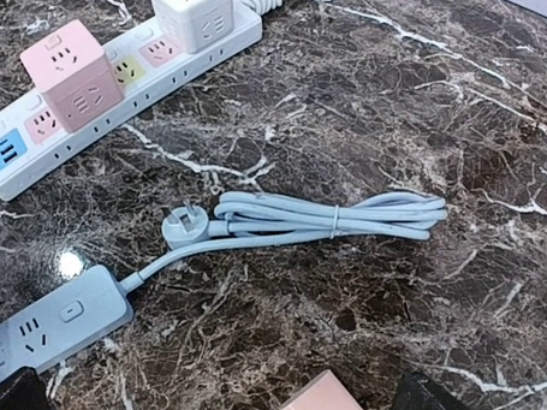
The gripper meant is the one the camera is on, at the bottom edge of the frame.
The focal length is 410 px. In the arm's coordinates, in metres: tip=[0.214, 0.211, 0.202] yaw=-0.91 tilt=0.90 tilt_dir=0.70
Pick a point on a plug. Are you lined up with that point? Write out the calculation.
Plug: at (180, 225)
Where the gripper would land if lowered straight down: (234, 386)
Error right in the picture ≈ -0.038 m
Error up in the picture ≈ 0.114 m
Picture right, in the arm's axes = (cos(yaw), sin(yaw)) = (cos(-0.91), sin(-0.91)) = (0.614, -0.790)
Picture up, in the arm's axes = (-sin(yaw), cos(yaw)) = (0.790, 0.614)
Move = error right × picture right + error up × picture up = -0.038 × (0.614, -0.790) + 0.114 × (0.790, 0.614) = (0.067, 0.100) m
Target = tip + move = (0.214, 0.211) + (0.067, 0.100) = (0.281, 0.311) m
Distance to move = √(0.067² + 0.100²) = 0.120 m
Lined up (within 0.02 m)? 0.120 ≥ 0.02, so no
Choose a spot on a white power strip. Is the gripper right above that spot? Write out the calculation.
White power strip: at (147, 90)
Where the gripper would land if lowered straight down: (234, 386)
Error right in the picture ≈ -0.074 m
Error up in the picture ≈ 0.241 m
Picture right, in the arm's axes = (cos(yaw), sin(yaw)) = (cos(-0.91), sin(-0.91)) = (0.614, -0.790)
Picture up, in the arm's axes = (-sin(yaw), cos(yaw)) = (0.790, 0.614)
Move = error right × picture right + error up × picture up = -0.074 × (0.614, -0.790) + 0.241 × (0.790, 0.614) = (0.145, 0.206) m
Target = tip + move = (0.214, 0.211) + (0.145, 0.206) = (0.359, 0.417) m
Distance to move = √(0.145² + 0.206²) = 0.252 m
Lined up (within 0.02 m)? 0.252 ≥ 0.02, so no
